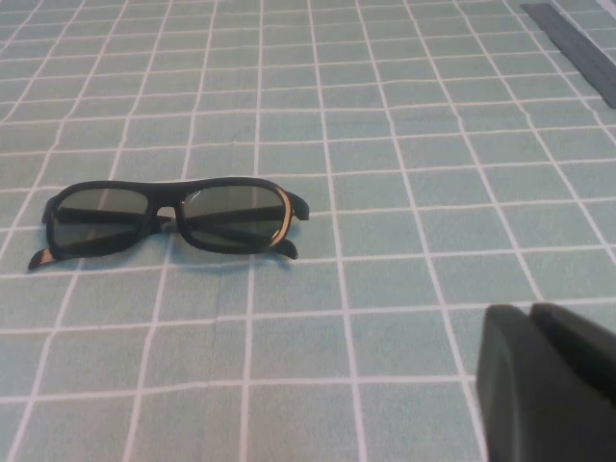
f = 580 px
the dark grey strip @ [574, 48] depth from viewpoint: 541mm
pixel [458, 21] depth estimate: 598mm
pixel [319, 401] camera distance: 273mm
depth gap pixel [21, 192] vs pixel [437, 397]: 134mm
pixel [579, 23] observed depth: 582mm
